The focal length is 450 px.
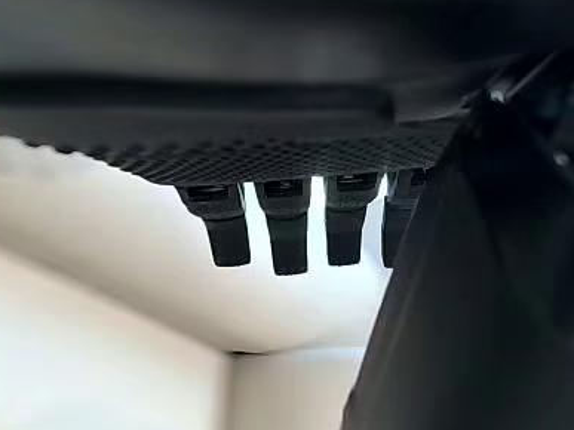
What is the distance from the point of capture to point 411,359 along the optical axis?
2.79 inches

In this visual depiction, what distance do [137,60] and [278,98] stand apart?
0.73 inches

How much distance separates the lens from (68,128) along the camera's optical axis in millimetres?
70

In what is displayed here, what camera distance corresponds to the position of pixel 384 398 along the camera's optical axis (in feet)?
0.252

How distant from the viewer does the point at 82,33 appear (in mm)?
56

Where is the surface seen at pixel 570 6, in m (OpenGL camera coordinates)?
(0.032, 0.024, -0.049)

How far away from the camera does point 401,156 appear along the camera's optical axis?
0.081 meters

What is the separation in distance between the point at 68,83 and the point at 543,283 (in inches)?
2.59

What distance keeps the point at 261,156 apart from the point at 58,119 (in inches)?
1.25

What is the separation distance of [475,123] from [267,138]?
32 millimetres

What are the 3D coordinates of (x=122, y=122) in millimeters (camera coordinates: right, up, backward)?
(-24, 14, -68)

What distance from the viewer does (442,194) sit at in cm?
6.6

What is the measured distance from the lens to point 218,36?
0.055 m

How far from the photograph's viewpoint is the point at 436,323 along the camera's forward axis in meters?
0.066

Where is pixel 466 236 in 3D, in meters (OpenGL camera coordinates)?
(0.025, -0.003, -0.061)

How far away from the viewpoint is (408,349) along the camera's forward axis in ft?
0.235

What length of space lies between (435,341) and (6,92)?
0.070 meters

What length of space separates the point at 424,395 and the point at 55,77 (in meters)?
0.070
